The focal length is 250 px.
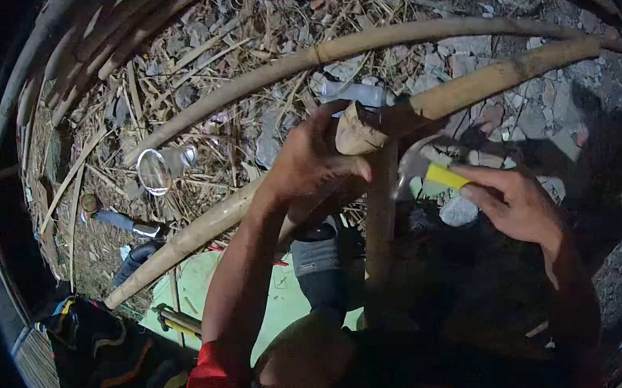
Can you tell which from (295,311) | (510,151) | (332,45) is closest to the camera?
(332,45)

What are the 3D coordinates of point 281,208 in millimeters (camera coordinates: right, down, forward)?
(-37, 18, 299)

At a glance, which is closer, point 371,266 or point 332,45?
point 332,45

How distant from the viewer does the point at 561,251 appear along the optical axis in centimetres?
39.1

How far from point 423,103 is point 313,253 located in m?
0.340

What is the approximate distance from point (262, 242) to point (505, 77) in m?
0.480

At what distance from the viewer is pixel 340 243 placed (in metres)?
0.480

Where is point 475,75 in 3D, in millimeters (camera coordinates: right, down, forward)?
(272, -211, 313)

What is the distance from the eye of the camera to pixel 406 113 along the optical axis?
39.7 centimetres

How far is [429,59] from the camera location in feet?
1.193

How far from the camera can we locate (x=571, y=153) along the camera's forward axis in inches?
13.57

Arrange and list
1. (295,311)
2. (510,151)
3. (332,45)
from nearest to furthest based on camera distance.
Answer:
(332,45) → (510,151) → (295,311)

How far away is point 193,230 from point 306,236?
251 millimetres

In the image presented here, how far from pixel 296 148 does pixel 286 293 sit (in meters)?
0.425

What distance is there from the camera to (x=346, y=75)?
0.398 metres

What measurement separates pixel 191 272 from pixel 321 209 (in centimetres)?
43.5

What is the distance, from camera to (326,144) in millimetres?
301

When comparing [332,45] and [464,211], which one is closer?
[332,45]

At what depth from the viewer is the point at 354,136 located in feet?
0.963

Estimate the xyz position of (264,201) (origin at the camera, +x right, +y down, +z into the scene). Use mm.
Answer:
(-55, 8, 285)

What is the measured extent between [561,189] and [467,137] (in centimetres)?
34.7

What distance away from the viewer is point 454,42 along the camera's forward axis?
33.0 cm
